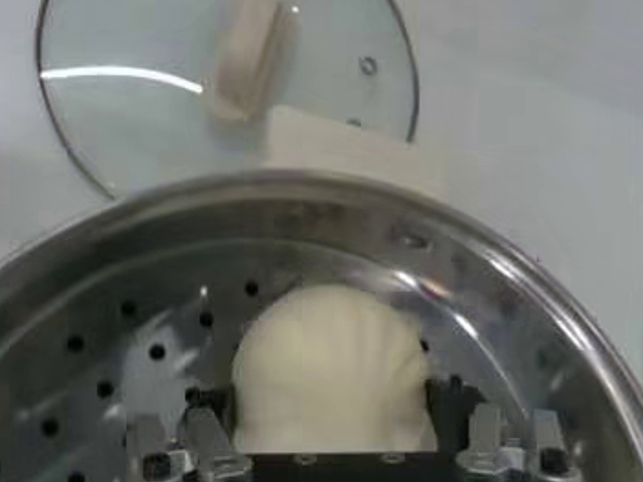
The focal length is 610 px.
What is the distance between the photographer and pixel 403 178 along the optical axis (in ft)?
0.853

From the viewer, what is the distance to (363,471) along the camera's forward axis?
0.152 metres

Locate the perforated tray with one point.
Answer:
(44, 440)

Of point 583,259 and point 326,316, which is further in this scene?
point 583,259

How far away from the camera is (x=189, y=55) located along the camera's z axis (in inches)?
17.76

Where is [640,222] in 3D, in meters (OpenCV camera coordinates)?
(0.280, -0.016, 0.535)

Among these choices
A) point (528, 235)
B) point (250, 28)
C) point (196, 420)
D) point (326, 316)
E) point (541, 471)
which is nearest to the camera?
point (541, 471)

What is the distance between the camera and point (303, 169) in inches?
9.92

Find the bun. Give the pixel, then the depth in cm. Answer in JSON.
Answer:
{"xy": [326, 369], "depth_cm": 20.5}

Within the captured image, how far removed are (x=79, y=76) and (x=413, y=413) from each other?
343 millimetres

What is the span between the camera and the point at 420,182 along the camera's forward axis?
26.2cm

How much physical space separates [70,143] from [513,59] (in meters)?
0.375

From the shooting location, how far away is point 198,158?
0.433 metres

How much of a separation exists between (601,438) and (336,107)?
0.306m

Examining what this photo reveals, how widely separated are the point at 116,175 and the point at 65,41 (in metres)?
0.106

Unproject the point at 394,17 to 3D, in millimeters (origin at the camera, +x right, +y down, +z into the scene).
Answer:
(61, -187, 513)

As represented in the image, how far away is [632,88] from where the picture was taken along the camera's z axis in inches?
22.47

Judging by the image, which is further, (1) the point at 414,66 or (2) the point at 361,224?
(1) the point at 414,66

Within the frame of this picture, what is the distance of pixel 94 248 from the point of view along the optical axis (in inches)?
9.58
